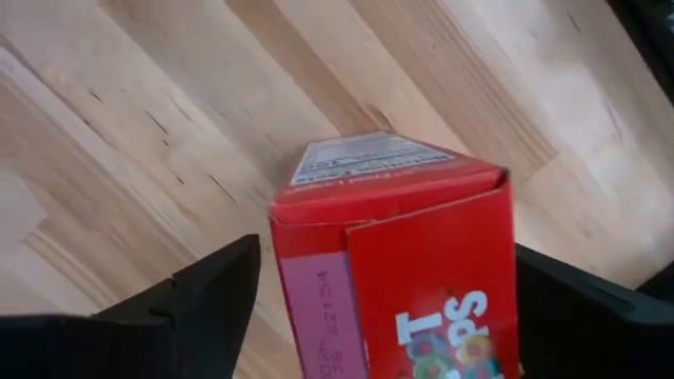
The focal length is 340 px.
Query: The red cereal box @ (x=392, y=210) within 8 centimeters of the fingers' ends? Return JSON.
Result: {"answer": true}
